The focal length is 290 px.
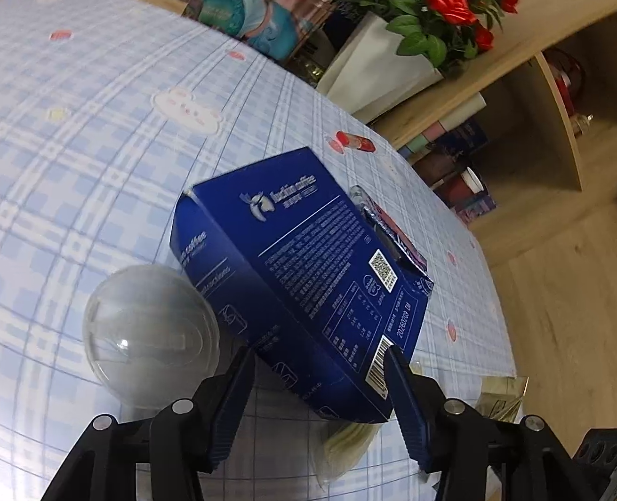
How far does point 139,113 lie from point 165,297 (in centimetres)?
14.4

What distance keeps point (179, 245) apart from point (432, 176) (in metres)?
0.62

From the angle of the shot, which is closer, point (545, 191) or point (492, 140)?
point (545, 191)

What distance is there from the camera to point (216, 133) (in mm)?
216

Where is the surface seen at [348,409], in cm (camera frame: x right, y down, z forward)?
(2.0, 8.2, 13.3)

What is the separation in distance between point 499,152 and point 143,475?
3.393ft

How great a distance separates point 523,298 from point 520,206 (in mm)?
255

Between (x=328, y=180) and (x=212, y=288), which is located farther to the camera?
(x=328, y=180)

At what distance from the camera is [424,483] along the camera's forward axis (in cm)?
17.5

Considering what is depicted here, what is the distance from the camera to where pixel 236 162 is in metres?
0.21

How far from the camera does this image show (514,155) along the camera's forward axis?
0.69m

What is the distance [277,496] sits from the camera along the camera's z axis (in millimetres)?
111

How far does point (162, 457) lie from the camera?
0.169 ft

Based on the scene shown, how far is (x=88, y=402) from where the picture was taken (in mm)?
84

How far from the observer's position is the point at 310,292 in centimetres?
14.2

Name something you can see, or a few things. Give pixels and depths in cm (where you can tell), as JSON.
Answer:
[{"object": "pale crumpled wrapper", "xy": [344, 443], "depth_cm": 13.9}, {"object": "blue coffee box", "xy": [306, 274], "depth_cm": 14.6}, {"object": "clear plastic dome lid", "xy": [149, 325]}, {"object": "checked tablecloth", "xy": [62, 161]}]

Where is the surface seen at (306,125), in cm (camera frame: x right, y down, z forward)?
(-0.3, -14.9, 32.2)

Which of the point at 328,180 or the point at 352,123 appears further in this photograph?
the point at 352,123
